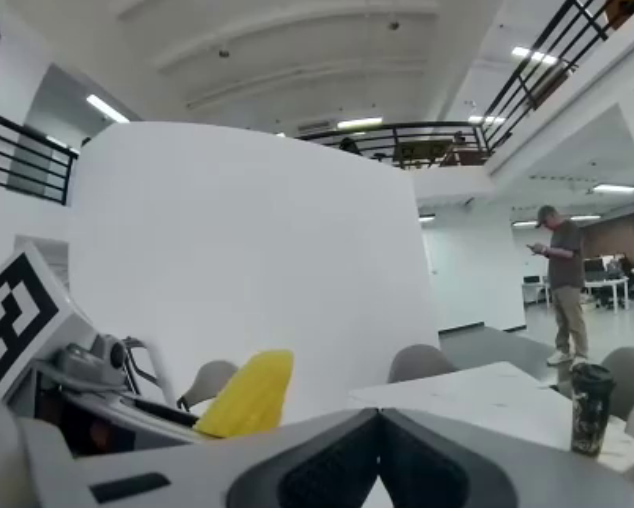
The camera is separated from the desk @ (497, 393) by 52.4 cm.
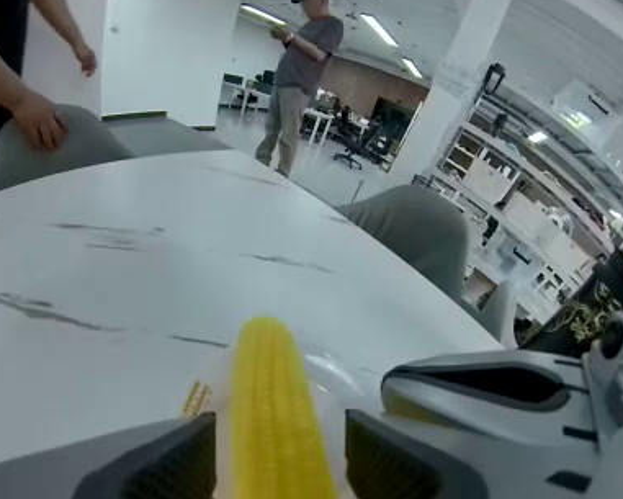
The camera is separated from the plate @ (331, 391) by 16.9 cm.
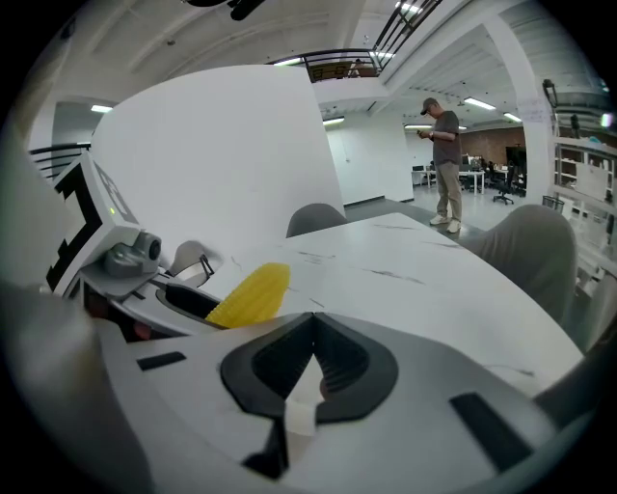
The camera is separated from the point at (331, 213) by 79.9 cm.
